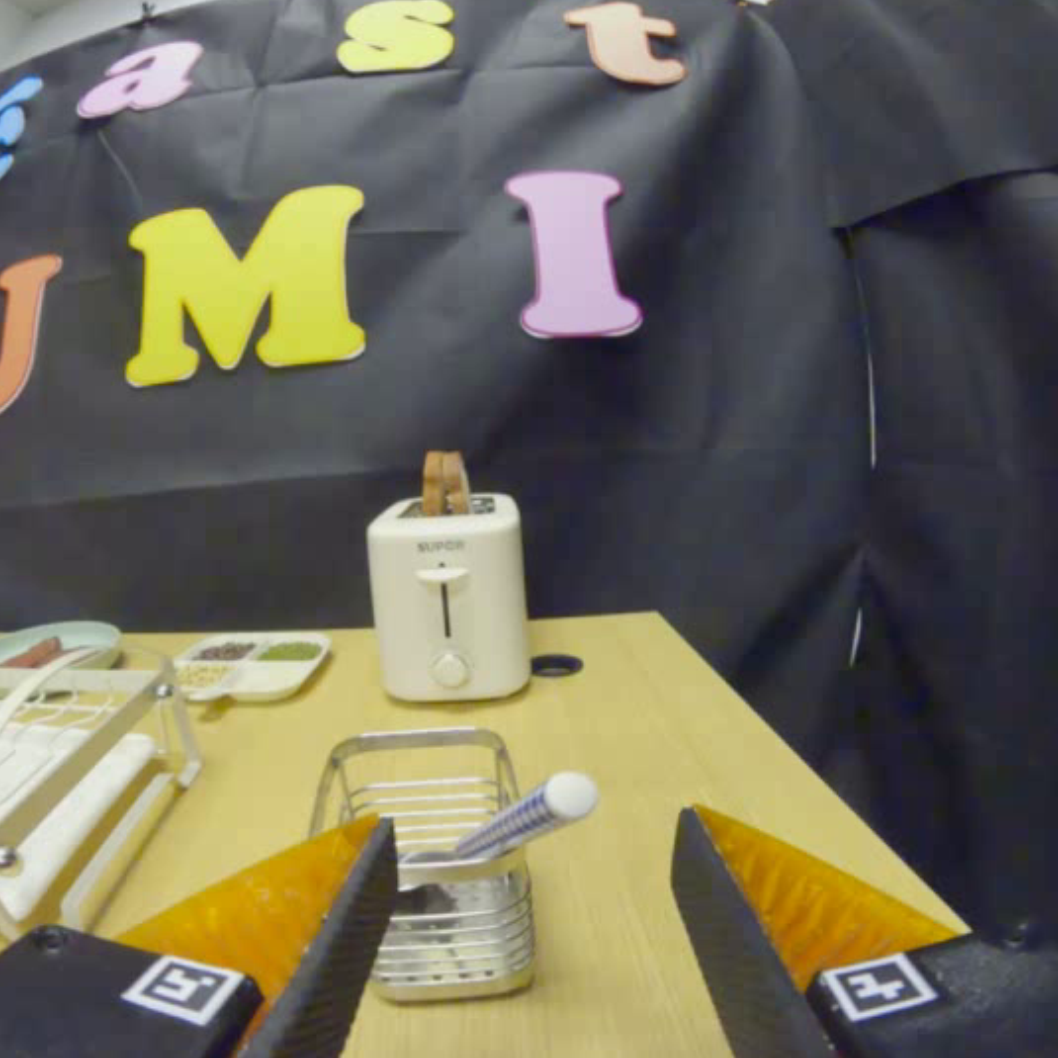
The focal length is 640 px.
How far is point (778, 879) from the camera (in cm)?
10.5
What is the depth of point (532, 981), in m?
0.21
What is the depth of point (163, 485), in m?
0.75
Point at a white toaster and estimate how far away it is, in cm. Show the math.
Position in the image: (447, 556)
Endpoints: (371, 604), (523, 592)
Apparent size = √((523 - 371)² + (604 - 592)²) = 152 px
Physical size ≈ 12.1 cm
Distance from the camera = focal length × physical size / apparent size = 640 × 12.1 / 152 = 50.9 cm
